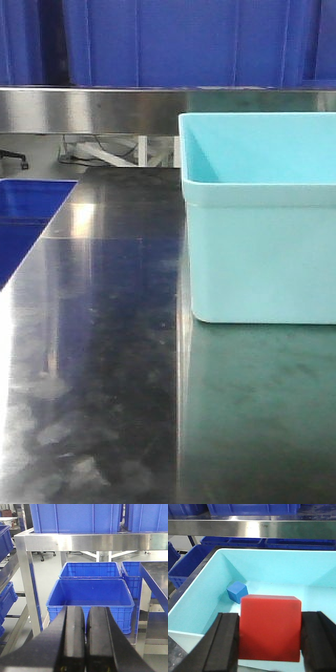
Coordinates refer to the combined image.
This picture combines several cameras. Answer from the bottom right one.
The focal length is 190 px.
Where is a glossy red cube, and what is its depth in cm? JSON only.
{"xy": [271, 627], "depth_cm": 10.4}
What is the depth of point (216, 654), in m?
0.075
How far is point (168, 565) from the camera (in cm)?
141.5
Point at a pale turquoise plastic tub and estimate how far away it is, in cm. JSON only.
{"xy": [192, 603], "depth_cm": 36.1}
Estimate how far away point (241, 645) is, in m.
0.105
